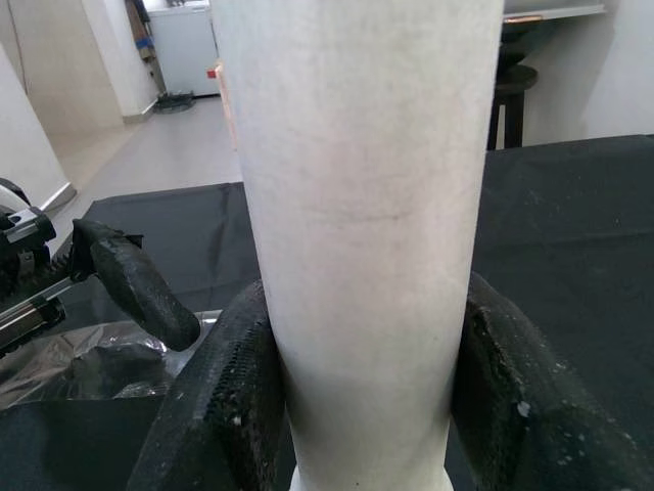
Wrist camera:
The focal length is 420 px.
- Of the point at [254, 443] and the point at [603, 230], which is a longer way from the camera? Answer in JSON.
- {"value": "point at [603, 230]"}
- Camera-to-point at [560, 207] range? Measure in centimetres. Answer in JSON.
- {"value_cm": 42}
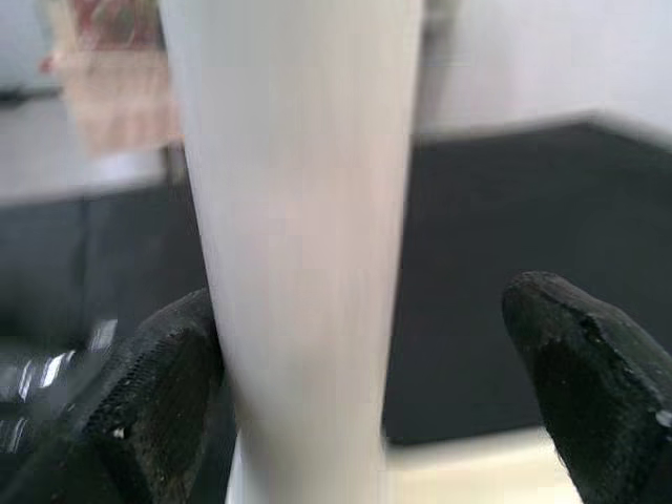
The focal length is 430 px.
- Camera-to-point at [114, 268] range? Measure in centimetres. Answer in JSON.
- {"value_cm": 34}
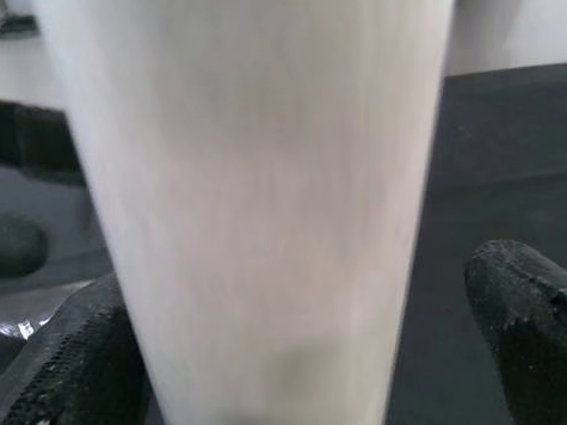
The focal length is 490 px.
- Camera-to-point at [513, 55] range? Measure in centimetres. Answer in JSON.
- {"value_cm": 84}
